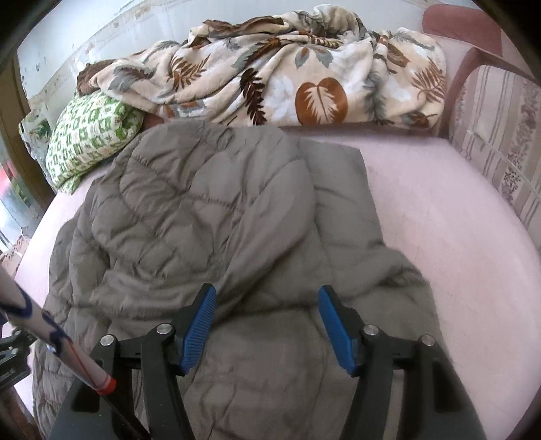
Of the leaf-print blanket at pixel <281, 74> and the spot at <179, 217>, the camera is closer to the spot at <179, 217>.
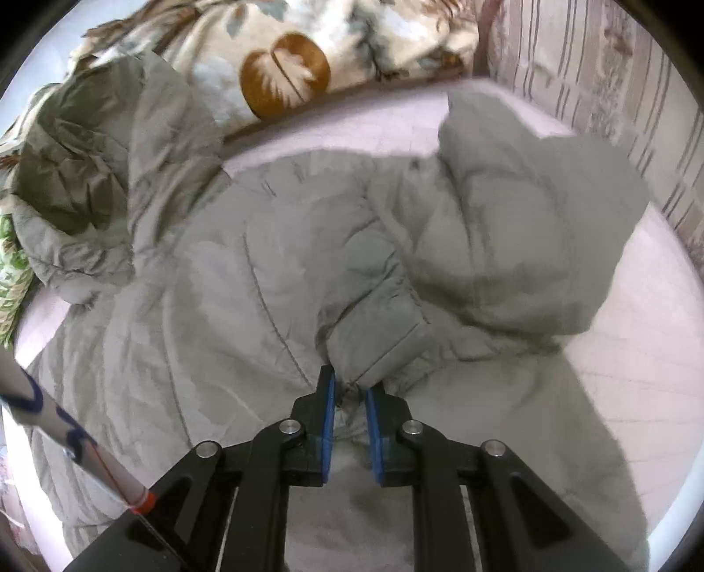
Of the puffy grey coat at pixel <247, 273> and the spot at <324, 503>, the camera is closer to the spot at <324, 503>.
